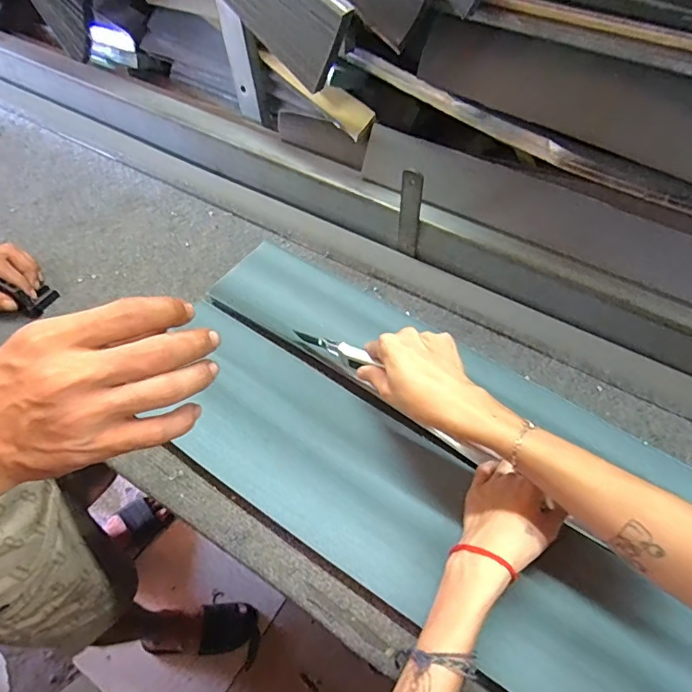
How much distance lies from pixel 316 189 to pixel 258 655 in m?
1.227

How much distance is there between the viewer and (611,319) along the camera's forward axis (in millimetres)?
512

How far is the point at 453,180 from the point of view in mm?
555

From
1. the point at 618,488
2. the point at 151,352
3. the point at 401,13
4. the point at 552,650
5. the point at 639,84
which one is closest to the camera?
the point at 151,352

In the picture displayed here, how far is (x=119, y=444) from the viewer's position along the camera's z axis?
26.2cm

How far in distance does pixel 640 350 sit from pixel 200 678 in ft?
4.286

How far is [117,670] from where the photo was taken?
3.937 feet

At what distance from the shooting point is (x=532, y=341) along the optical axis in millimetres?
553

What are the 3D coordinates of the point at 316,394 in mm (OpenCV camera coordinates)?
(-32, 52, 499)

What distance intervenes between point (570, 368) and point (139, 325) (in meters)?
0.464

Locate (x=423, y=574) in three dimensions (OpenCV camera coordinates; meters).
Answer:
(0.066, 0.195, 0.402)

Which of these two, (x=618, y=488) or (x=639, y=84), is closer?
(x=618, y=488)

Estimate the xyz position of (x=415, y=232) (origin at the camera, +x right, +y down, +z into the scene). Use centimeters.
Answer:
(8.6, -14.1, 58.4)

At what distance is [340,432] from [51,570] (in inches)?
16.99

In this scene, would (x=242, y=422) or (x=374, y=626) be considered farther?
(x=242, y=422)

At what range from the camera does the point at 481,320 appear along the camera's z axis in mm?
572

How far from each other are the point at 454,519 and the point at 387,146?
0.434m

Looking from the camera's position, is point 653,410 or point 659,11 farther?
point 653,410

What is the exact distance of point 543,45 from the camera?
0.455 metres

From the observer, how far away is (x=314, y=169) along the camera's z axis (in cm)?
62.1

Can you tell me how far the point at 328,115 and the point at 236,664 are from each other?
1334mm

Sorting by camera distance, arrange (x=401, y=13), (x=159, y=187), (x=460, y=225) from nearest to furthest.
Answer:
(x=401, y=13), (x=460, y=225), (x=159, y=187)

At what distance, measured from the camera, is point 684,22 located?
382 mm
